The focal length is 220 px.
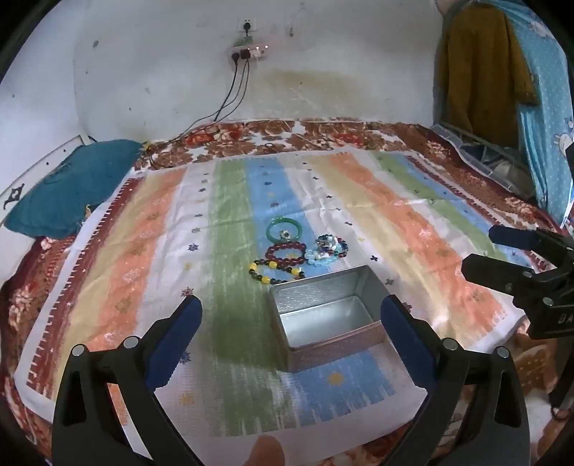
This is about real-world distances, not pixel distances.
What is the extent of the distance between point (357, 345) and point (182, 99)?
1.140 metres

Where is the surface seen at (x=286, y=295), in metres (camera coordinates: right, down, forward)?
(-0.005, 0.077, 0.280)

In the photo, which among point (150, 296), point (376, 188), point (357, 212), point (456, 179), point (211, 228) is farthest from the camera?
point (456, 179)

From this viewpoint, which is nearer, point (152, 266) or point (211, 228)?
point (152, 266)

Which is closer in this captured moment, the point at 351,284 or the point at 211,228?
the point at 351,284

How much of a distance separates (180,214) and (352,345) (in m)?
0.473

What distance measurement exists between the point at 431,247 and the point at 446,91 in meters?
1.196

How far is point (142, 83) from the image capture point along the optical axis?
2.258 feet

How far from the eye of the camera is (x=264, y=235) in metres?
0.450

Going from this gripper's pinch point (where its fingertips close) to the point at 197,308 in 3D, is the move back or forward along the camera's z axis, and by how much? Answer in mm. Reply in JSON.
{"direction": "back", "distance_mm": 28}

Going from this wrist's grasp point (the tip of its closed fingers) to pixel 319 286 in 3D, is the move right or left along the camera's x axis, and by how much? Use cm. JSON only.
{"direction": "right", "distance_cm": 3.9}

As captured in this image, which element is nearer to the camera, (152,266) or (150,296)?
(150,296)

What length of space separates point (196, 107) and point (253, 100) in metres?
0.282

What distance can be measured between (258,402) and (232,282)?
0.647 ft

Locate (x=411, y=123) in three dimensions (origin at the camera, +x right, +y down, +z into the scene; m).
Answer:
(0.749, -0.706, 1.089)

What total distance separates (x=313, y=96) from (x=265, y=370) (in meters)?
1.126

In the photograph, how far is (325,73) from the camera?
2.841 ft

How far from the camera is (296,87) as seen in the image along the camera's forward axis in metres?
0.896

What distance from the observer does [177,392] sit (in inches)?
7.57

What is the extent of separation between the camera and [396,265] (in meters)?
0.376

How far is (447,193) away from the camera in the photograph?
0.647m

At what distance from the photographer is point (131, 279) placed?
33.1 centimetres

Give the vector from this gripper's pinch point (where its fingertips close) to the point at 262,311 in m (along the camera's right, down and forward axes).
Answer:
(-0.042, 0.075, 0.176)

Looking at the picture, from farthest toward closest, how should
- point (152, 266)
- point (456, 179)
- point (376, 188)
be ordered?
point (456, 179), point (376, 188), point (152, 266)

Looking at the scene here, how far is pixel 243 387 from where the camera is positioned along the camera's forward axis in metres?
0.211

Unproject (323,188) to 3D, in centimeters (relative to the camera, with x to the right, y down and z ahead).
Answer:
(9.0, -13.4, 59.6)

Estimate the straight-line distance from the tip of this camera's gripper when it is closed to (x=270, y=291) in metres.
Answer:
0.132
